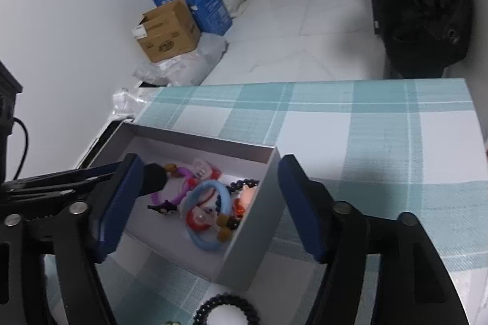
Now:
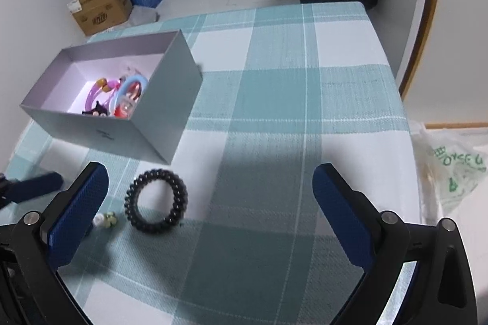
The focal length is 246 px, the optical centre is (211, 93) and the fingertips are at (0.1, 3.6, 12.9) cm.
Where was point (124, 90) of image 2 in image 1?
[198, 192]
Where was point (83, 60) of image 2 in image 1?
[149, 138]
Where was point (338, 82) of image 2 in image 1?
[439, 207]
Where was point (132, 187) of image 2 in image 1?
[203, 308]
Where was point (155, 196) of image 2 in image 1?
[227, 320]
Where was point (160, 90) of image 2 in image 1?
[250, 233]
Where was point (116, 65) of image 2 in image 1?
[189, 155]
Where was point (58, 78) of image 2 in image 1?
[121, 149]
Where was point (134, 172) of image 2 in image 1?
[205, 289]
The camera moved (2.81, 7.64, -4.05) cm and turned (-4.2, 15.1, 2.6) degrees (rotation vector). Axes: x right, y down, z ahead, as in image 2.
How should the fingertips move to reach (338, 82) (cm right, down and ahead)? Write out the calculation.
Same point in image 1: (439, 207)
Lens distortion: too large to triangulate
Estimated depth ≈ 19.1 cm
Right of the camera ≈ 10.9 cm
Down from the camera ≈ -0.9 cm
Offset = (right, down, depth) − fingertips = (10.9, -0.9, 19.1) − (0.1, 3.6, 12.9) = (10.8, -4.5, 6.2) cm
Between the fingers? no
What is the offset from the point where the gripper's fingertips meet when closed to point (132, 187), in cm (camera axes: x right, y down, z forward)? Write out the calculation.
Same point in image 1: (203, 308)
Lens distortion: too large to triangulate
Estimated depth ≈ 17.6 cm
Right of the camera ≈ -6.2 cm
Down from the camera ≈ 7.4 cm
Offset = (right, down, depth) − fingertips = (-6.2, 7.4, 17.6) − (0.1, 3.6, 12.9) = (-6.3, 3.8, 4.7) cm
Between the fingers? no
